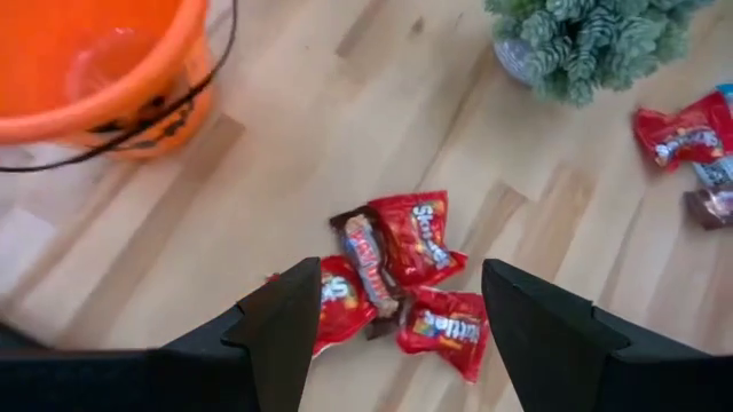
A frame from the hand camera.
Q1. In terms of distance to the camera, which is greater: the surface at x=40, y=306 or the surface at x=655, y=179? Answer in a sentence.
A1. Ranking the surface at x=40, y=306 and the surface at x=655, y=179 by depth, the farther comes out as the surface at x=655, y=179.

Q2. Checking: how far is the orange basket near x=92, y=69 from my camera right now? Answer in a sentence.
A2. The orange basket near x=92, y=69 is at a depth of 10.5 inches.

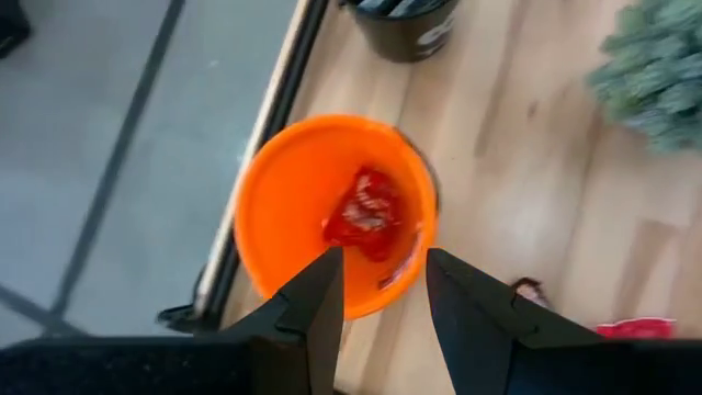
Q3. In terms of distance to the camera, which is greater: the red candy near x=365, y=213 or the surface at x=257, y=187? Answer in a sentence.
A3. Ranking the red candy near x=365, y=213 and the surface at x=257, y=187 by depth, the farther comes out as the red candy near x=365, y=213.

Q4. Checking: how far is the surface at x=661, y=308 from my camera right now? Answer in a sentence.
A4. The surface at x=661, y=308 is at a depth of 13.7 inches.

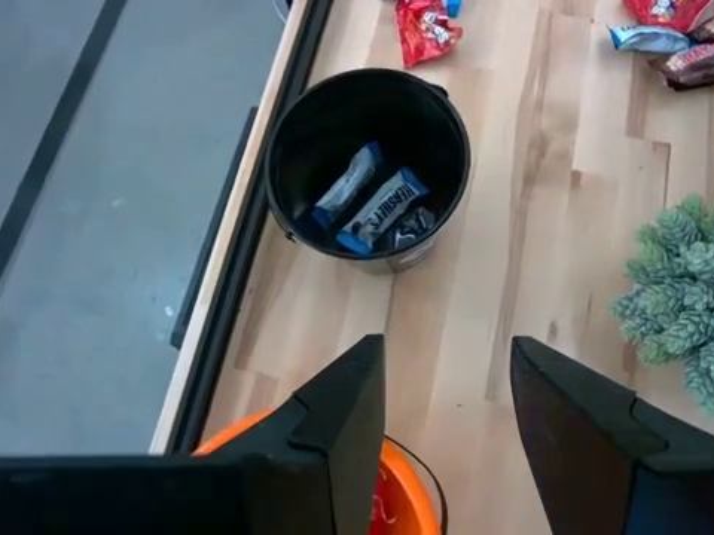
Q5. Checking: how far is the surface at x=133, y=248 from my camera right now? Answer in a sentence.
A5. The surface at x=133, y=248 is at a depth of 56.8 inches.

